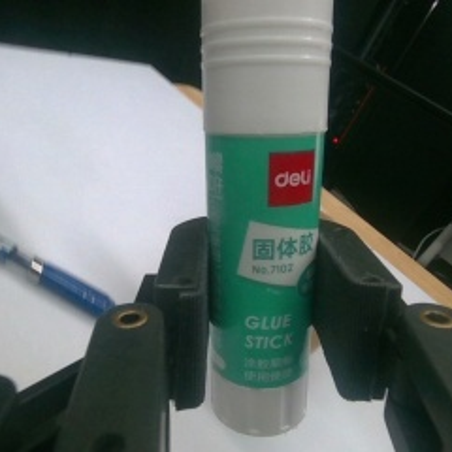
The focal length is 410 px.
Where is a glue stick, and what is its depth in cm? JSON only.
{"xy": [264, 34], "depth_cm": 7.1}
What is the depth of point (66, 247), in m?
0.25
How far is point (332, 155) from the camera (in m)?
2.05
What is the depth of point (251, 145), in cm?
7.6
